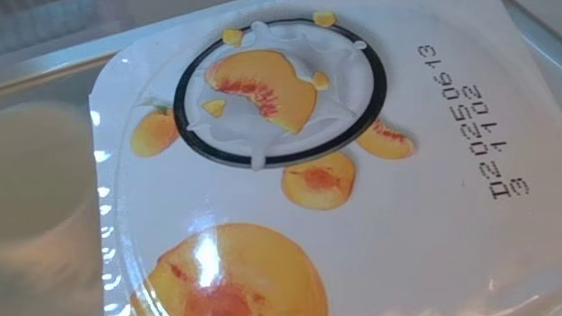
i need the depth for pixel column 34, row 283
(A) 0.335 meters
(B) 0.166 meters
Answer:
B
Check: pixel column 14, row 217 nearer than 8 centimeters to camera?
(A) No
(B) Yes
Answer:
A
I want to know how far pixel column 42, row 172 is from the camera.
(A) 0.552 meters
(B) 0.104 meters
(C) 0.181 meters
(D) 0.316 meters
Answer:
C
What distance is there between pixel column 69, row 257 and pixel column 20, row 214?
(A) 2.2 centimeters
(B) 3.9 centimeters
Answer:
A
